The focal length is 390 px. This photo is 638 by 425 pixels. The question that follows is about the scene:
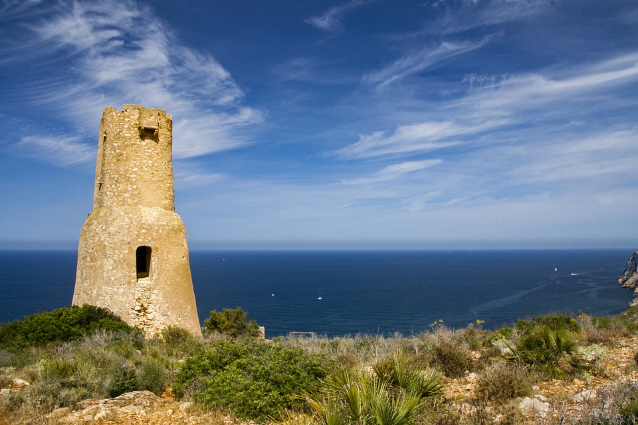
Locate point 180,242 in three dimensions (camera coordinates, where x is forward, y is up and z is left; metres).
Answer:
(11.34, -0.86, 4.01)

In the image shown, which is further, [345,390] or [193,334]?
[193,334]

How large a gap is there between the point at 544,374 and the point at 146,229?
968 cm

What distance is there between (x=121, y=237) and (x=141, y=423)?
6591 millimetres

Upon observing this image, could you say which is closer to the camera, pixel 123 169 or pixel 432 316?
pixel 123 169

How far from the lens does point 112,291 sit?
10.4m

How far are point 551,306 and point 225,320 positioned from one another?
6139 cm

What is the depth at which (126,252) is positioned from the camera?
1044 centimetres

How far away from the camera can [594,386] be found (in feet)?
19.8

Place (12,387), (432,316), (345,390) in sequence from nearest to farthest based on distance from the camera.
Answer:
(345,390) → (12,387) → (432,316)

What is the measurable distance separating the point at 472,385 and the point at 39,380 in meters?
6.97

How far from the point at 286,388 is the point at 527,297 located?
260 feet

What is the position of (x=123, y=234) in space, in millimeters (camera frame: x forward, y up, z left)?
(10445, -593, 5199)

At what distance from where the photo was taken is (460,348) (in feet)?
26.8

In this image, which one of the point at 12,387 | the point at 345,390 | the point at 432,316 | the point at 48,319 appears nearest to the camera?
the point at 345,390

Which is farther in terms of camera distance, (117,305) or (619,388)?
(117,305)

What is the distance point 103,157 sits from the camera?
36.7 feet

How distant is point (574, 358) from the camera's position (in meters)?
7.04

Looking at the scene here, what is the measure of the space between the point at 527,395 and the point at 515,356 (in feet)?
5.86

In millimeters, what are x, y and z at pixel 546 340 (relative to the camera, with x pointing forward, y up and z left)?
(7125, -2338, -4138)

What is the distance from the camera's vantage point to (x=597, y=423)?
403cm

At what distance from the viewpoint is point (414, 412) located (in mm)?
4277

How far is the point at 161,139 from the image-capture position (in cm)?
1145
